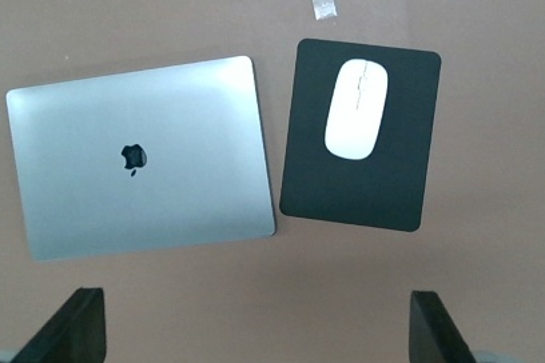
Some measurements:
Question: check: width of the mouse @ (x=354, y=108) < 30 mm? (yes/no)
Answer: no

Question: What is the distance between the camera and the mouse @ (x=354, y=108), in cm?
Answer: About 58.7 cm.

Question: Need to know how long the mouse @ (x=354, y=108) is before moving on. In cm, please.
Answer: It measures roughly 11.2 cm.

